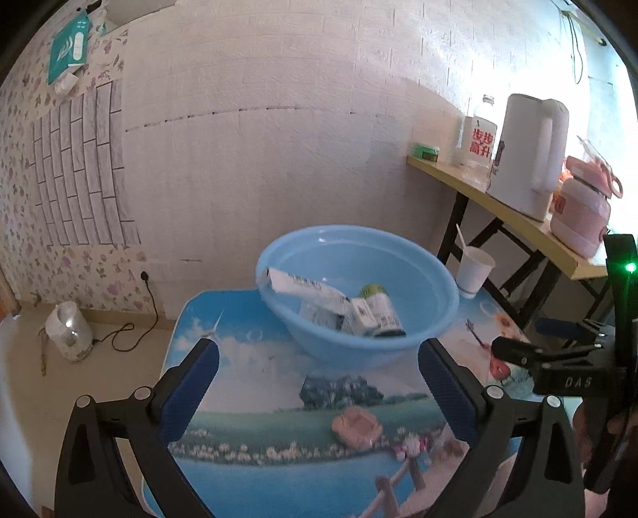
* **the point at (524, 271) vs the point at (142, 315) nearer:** the point at (524, 271)
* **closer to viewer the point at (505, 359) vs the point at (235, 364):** the point at (505, 359)
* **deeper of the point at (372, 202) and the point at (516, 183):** the point at (372, 202)
